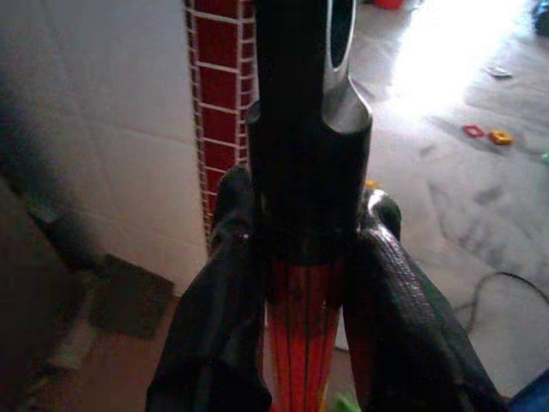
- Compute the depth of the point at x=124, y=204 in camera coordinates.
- 0.639 metres
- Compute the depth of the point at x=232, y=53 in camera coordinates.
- 0.362 metres
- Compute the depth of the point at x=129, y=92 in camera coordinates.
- 0.447 metres
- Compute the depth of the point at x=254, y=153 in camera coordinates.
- 0.066 metres
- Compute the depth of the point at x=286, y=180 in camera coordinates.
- 0.064 metres
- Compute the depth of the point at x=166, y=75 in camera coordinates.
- 0.410 metres
